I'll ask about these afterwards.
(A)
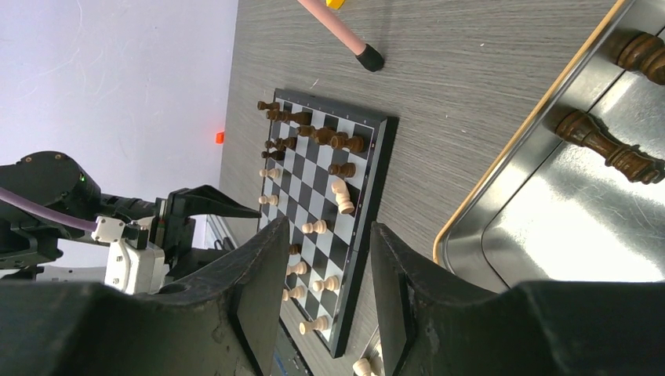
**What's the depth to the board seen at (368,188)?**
It's 0.341 m away.

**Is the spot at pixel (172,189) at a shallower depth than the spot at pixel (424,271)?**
Nope

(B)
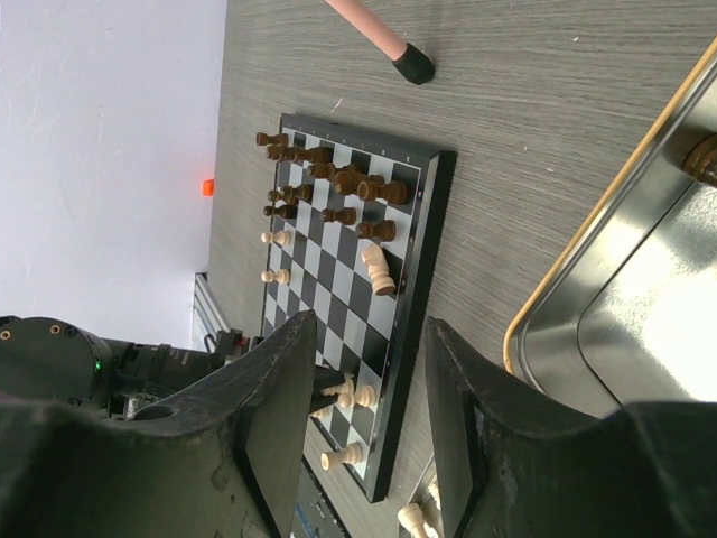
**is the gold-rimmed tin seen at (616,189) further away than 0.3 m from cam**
Nope

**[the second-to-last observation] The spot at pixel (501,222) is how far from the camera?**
That's 0.235 m.

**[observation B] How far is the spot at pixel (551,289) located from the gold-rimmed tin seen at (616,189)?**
Roughly 0.050 m.

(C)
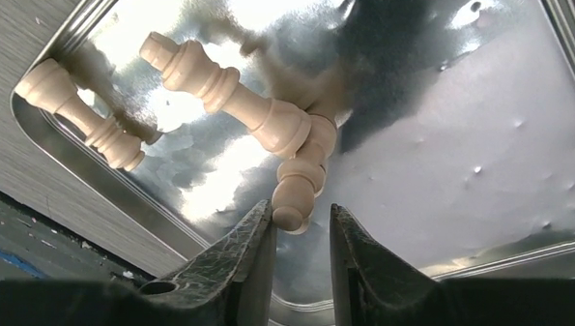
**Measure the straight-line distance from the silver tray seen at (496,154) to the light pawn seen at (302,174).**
Somewhere around 0.069 m.

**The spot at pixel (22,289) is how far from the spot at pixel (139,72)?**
Best guess: 0.129 m.

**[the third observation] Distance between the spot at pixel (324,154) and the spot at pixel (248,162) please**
0.043 m

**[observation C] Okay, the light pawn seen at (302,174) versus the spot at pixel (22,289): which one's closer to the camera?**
The closer one is the spot at pixel (22,289).

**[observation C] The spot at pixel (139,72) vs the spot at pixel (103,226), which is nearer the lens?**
The spot at pixel (139,72).

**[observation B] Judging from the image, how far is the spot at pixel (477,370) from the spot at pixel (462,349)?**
They're about 0.015 m apart.

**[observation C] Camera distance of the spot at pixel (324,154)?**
Looks like 0.139 m.

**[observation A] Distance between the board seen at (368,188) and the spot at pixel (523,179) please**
Best guess: 0.151 m.

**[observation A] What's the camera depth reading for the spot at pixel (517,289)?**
Depth: 0.036 m.

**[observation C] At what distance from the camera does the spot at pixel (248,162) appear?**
About 0.171 m from the camera.

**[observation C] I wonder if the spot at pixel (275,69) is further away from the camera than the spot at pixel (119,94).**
Nope

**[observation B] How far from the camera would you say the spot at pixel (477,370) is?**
Looks like 0.096 m.

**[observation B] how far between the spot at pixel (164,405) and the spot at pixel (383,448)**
Estimated: 0.323 m.

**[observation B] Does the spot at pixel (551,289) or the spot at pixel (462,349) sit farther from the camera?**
I'd go with the spot at pixel (551,289).

